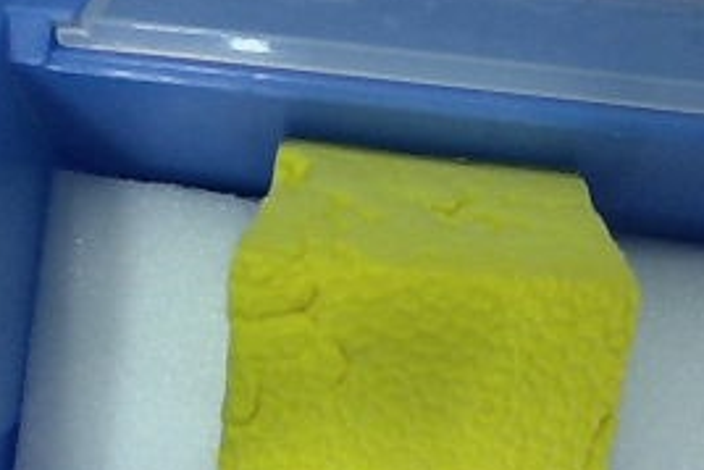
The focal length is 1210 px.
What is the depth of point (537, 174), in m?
0.221
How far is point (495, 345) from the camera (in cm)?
17.6
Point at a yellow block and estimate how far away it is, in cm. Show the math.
Position in the image: (418, 429)
Opposite edges: (227, 373), (615, 423)
Size in pixels = sqrt((615 - 227)^2 + (423 - 373)^2) = 391 px
Real size ≈ 5.7 cm
Depth = focal length * real size / size in pixels = 1210 * 5.7 / 391 = 17.6 cm
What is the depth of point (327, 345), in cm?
17.6
